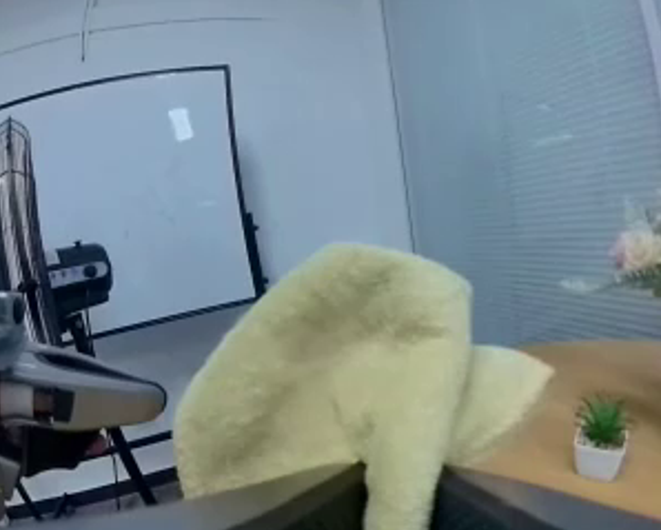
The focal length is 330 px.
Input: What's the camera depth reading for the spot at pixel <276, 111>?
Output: 5.0 ft.
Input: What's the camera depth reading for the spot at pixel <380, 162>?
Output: 5.3 ft.
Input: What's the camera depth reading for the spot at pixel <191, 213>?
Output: 4.0 ft.
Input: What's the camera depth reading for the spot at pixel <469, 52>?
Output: 3.2 ft.
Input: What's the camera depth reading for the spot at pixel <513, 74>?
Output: 2.7 ft.
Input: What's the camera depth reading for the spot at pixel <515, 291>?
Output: 3.1 ft.
